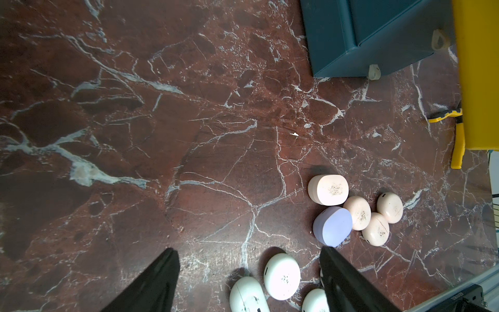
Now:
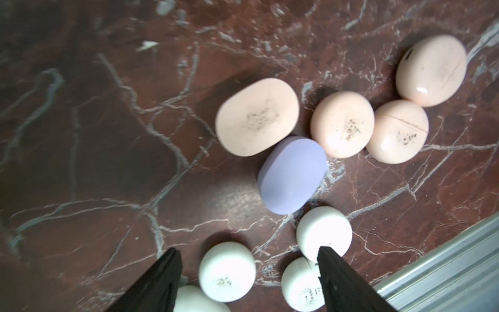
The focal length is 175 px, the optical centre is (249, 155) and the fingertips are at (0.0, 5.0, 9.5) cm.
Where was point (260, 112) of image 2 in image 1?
[336, 188]
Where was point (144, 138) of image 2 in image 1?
[274, 170]
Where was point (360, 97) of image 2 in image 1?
[367, 203]
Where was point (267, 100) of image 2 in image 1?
[340, 184]
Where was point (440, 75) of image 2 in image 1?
[394, 210]
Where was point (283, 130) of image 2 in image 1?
[341, 201]
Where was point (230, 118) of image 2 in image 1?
[325, 183]
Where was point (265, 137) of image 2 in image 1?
[334, 199]
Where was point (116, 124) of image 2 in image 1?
[266, 157]
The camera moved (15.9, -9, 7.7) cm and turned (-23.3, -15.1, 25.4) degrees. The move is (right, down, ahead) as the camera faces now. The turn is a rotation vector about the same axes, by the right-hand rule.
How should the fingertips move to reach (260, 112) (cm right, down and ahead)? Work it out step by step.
Same point in image 1: (336, 188)
Lens distortion: small
Without the rotation = (336, 188) rotated by (23.3, 15.1, -25.4) degrees = (401, 53)
Shift in x = 401 - 260 = 141 px
Pixels from centre = 401 - 249 = 152 px
Depth = (focal length × move right - pixels from centre × move ahead) / shift = (175 × 15.9 - 152 × 7.7) / 141 = (2782.5 - 1170.4) / 141 = 1612.1 / 141 = 11.4 cm
Right of the camera ≈ 0.8 cm
Down from the camera ≈ -2.6 cm
Offset = (right, down, depth) - fingertips = (0.8, -2.6, 11.4) - (0.0, 5.0, 9.5) = (0.8, -7.6, 1.9) cm
Is that point where the fingertips would close? no
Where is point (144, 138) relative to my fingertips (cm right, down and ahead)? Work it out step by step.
Same point in image 1: (274, 170)
Lens distortion: small
Without the rotation = (274, 170) rotated by (23.3, 15.1, -25.4) degrees = (314, 71)
Shift in x = 314 - 144 = 170 px
Pixels from centre = 314 - 249 = 65 px
Depth = (focal length × move right - pixels from centre × move ahead) / shift = (175 × 15.9 - 65 × 7.7) / 170 = (2782.5 - 500.5) / 170 = 2282 / 170 = 13.4 cm
Right of the camera = (x - centre x) × depth / focal length = (144 - 249) × 13.4 / 175 = -8.0 cm
Down from the camera = (y - centre y) × depth / focal length = (138 - 155) × 13.4 / 175 = -1.3 cm
Offset = (right, down, depth) - fingertips = (-8.0, -1.3, 13.4) - (0.0, 5.0, 9.5) = (-8.0, -6.3, 3.9) cm
Is that point where the fingertips would close? no
